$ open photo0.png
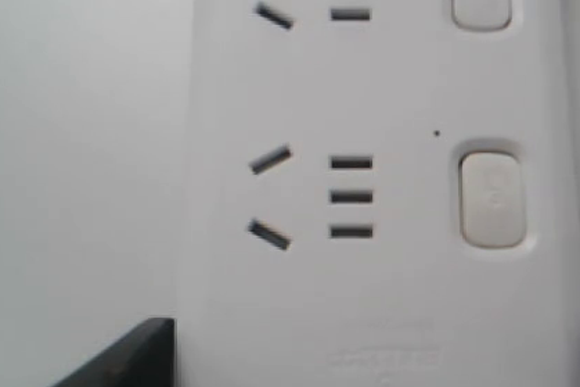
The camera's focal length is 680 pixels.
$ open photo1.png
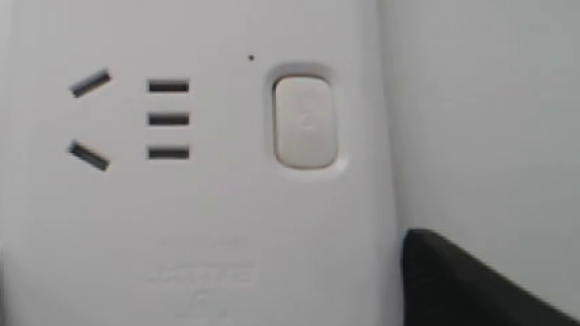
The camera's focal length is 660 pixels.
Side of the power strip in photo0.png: right.
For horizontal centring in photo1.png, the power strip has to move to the right.
